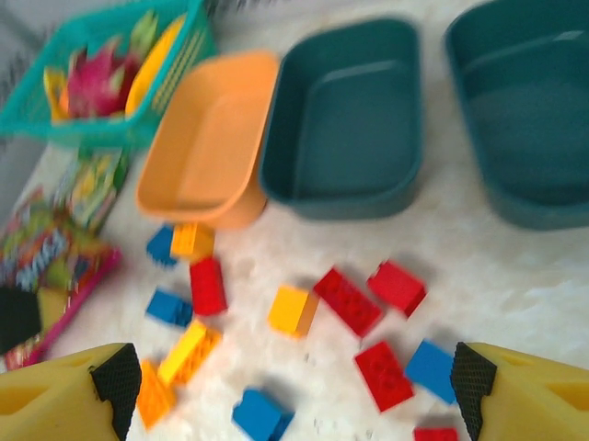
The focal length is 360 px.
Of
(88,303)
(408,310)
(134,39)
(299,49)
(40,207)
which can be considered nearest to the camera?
(408,310)

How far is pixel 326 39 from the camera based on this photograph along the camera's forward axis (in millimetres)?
444

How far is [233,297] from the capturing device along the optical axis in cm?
40.3

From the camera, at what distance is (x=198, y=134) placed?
53.2 centimetres

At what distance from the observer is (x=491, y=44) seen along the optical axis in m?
0.383

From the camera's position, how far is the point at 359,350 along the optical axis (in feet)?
1.079

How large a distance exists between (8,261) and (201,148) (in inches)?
12.15

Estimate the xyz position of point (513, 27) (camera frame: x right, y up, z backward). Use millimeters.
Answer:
(225, 203, -367)

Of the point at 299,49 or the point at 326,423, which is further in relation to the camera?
the point at 299,49

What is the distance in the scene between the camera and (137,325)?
1.429ft

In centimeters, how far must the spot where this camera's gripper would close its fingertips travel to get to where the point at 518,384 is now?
4.9

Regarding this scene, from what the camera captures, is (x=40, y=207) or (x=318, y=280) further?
(x=40, y=207)

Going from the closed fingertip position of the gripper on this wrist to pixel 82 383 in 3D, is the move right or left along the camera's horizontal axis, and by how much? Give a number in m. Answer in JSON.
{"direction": "left", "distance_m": 0.042}

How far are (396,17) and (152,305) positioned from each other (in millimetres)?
422

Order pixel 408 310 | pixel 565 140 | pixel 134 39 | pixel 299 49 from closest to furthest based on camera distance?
pixel 408 310 → pixel 565 140 → pixel 299 49 → pixel 134 39

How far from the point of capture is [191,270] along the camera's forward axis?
1.363ft

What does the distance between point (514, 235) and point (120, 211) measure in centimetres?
51.0

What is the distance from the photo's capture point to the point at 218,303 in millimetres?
385

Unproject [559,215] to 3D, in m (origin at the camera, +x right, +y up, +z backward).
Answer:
(0.194, 0.007, -0.263)

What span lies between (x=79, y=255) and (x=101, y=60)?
31.9 centimetres

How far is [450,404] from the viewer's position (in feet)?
0.866

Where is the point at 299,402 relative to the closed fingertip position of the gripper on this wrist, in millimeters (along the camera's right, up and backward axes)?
(4, -128, -235)

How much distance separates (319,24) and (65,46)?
482 millimetres

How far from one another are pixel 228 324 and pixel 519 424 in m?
0.349

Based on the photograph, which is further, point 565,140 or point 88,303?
point 88,303

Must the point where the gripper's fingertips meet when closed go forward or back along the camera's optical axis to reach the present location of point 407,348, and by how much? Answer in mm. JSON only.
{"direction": "forward", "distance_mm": 221}

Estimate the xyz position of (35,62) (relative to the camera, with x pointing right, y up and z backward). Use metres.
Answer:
(-0.461, 0.287, -0.636)
